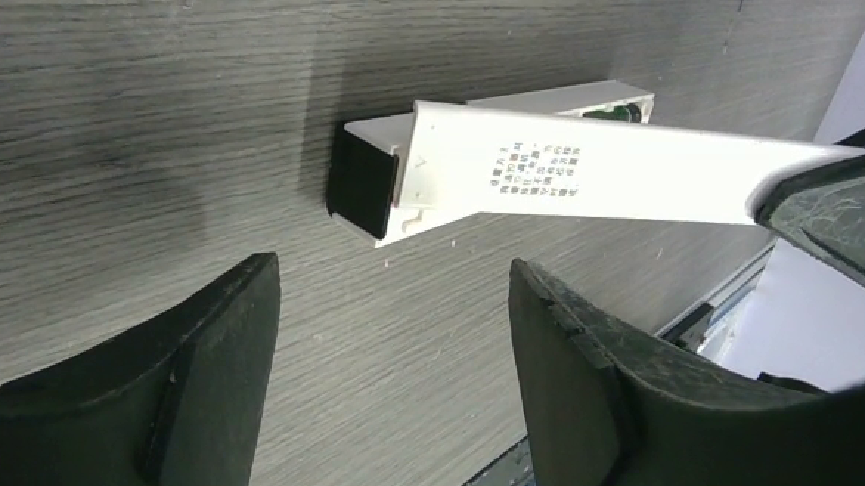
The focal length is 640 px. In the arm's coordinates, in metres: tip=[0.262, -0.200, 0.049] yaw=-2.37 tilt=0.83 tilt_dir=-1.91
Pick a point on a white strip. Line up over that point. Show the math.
White strip: pixel (496, 160)
Where the gripper would land: (292, 208)
Gap right in the image ≈ 0.037 m
Gap up in the image ≈ 0.015 m
Image right, in the arm's axes = (cos(yaw), sin(yaw)) = (cos(-2.37), sin(-2.37)) = (-0.717, -0.697)
Image up, in the arm's axes = (-sin(yaw), cos(yaw)) = (0.697, -0.717)
Move = gap right · image right + gap up · image up = 0.037 · (-0.717, -0.697) + 0.015 · (0.697, -0.717) = (-0.016, -0.037) m
Goal = tip + move = (0.262, -0.200) + (-0.016, -0.037) = (0.246, -0.237) m
Distance to move = √((-0.016)² + (-0.037)²) = 0.040 m
Already lined up (within 0.02 m)? 0.040 ≥ 0.02, so no
